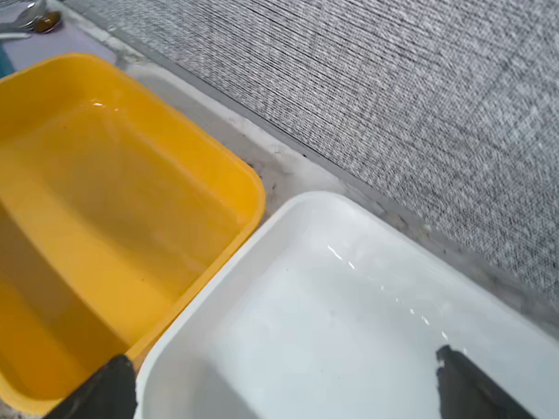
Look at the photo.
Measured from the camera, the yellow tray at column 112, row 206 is 373 mm away.
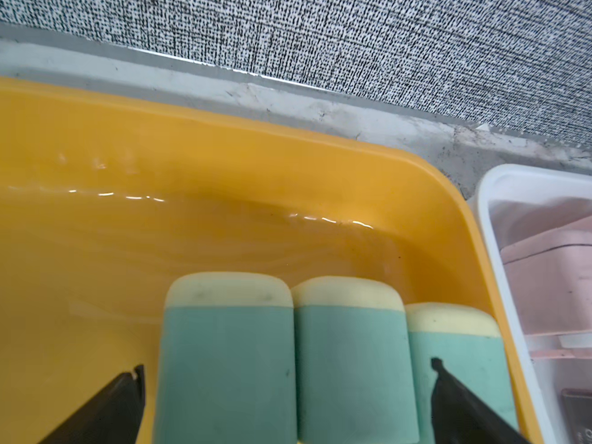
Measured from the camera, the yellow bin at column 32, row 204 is 185 mm away.
